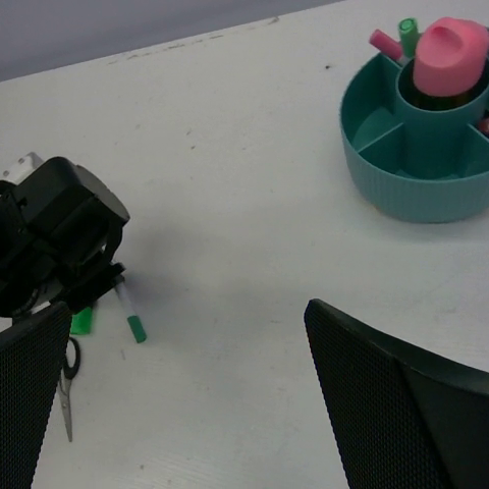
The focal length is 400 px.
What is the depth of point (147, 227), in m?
0.503
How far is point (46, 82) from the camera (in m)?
0.728
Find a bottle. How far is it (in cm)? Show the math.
Position in the image: (448, 51)
Edges: (416, 49), (484, 67)
Apparent size = sqrt((484 - 416)^2 + (67 - 49)^2) = 70 px
Physical size: about 4.4 cm
Distance = focal length * physical size / apparent size = 400 * 4.4 / 70 = 25.1 cm
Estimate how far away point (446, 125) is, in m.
0.293
